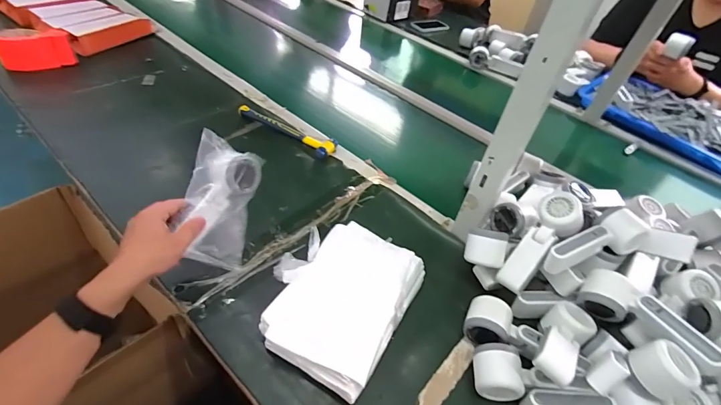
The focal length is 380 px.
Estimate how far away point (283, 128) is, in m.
0.812
